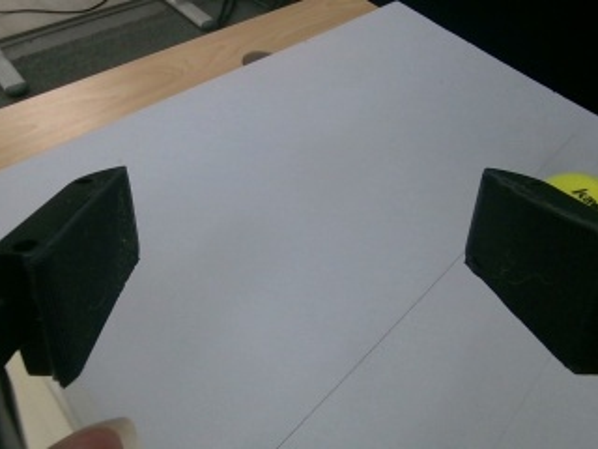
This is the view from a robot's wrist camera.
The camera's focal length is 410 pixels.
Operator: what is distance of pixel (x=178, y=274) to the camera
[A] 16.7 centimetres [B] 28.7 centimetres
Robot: B
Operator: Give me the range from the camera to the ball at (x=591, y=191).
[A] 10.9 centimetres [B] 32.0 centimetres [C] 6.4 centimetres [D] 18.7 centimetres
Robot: B
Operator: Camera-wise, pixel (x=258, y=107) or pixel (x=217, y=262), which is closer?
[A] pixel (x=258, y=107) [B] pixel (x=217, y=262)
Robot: B
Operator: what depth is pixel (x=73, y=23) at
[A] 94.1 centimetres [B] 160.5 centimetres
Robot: B
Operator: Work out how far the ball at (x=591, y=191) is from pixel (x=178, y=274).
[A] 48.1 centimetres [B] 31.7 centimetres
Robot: B
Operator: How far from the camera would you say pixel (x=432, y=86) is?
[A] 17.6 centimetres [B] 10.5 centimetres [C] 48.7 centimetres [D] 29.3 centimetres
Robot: C
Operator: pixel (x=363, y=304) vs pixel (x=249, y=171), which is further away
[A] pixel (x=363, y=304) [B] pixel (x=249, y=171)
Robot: B
